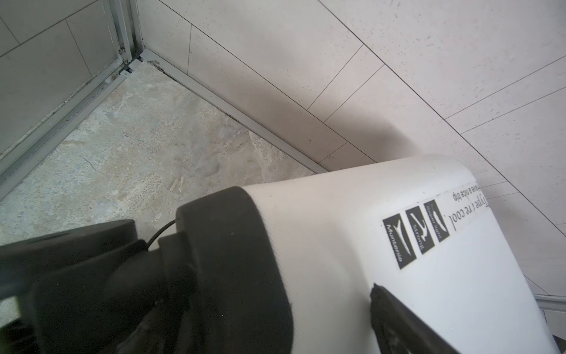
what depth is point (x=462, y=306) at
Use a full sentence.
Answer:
Measured from the camera, point (x=462, y=306) is 0.133 m away.
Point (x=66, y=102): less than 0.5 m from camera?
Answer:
Yes.
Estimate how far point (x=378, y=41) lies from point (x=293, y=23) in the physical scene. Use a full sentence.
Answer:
Taking depth into account, point (x=293, y=23) and point (x=378, y=41) are 0.112 m apart.
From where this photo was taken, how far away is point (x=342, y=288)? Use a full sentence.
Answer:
In this image, the depth of point (x=342, y=288) is roughly 0.092 m.
